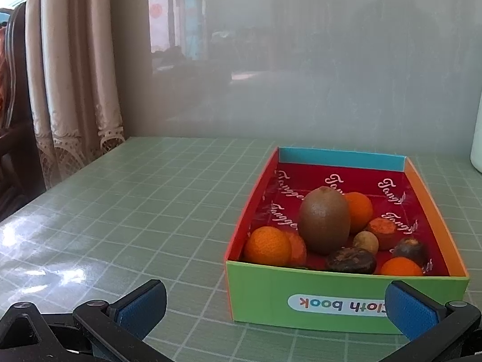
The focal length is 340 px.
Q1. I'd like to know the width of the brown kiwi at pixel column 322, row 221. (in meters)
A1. 0.046 meters

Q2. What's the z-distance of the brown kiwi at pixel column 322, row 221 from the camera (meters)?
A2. 0.286 meters

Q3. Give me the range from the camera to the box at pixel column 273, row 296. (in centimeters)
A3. 21.5 centimeters

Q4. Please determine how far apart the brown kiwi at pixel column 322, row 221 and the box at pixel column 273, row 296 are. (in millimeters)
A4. 95 millimeters

